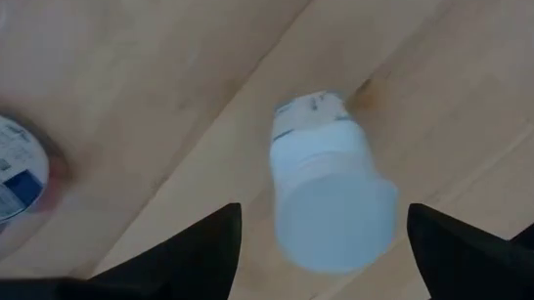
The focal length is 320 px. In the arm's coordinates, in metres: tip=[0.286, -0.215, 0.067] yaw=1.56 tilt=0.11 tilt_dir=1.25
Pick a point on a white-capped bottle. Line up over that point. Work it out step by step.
White-capped bottle: at (329, 205)
Spot straight below the gripper: (328, 219)
Gap right in the picture: about -0.001 m
Gap up in the picture: about 0.010 m
Picture right, in the arm's axes = (cos(yaw), sin(yaw)) = (cos(1.56), sin(1.56)) = (0.011, 1.000)
Picture up, in the arm's axes = (-sin(yaw), cos(yaw)) = (-1.000, 0.011)
Move = gap right * picture right + gap up * picture up = -0.001 * (0.011, 1.000) + 0.010 * (-1.000, 0.011) = (-0.010, -0.001) m
Goal = tip + move = (0.286, -0.215) + (-0.010, -0.001) = (0.276, -0.216) m
Distance to move = sqrt((-0.010)^2 + (-0.001)^2) = 0.010 m
Lined up before the move (within 0.02 m)? 0.010 < 0.02, so yes
